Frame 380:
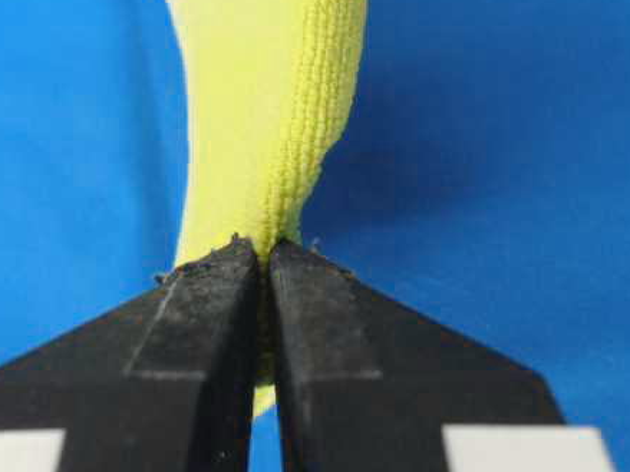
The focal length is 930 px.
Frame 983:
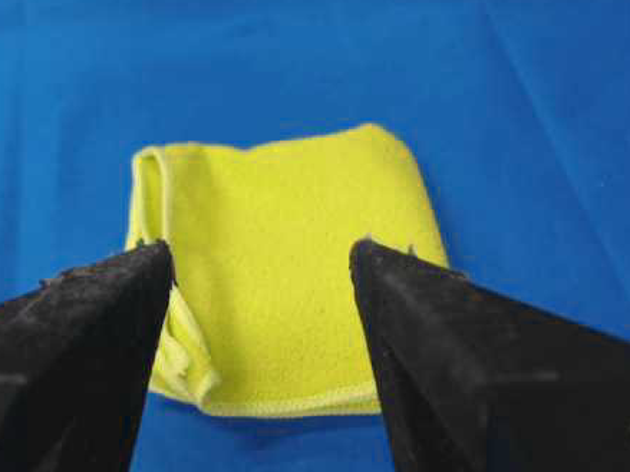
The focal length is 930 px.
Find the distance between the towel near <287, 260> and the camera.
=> Roughly 0.407 m from the viewpoint.
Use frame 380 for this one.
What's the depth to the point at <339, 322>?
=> It's about 0.109 m away.
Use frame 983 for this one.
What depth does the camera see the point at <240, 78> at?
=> Around 0.516 m.
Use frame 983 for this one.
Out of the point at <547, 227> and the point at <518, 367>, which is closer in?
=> It's the point at <518, 367>.
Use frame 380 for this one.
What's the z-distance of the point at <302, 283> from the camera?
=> Maybe 0.126 m.
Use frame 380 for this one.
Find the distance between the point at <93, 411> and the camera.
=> The point at <93, 411> sits about 0.082 m away.
